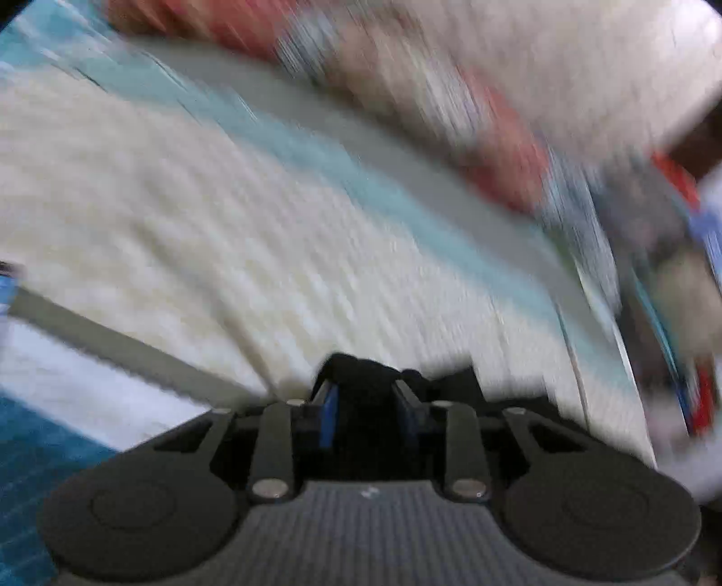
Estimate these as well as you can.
In this image, the depth of the spot at <284, 368> is roughly 194 millimetres.
Between the spot at <571, 247> and the spot at <351, 91>, the one lying at greater depth is the spot at <571, 247>.
Of the spot at <522, 290> and the spot at <123, 227>, the lower depth value goes to the spot at <123, 227>.
The picture puts the spot at <284, 452> at a depth of 70 millimetres.
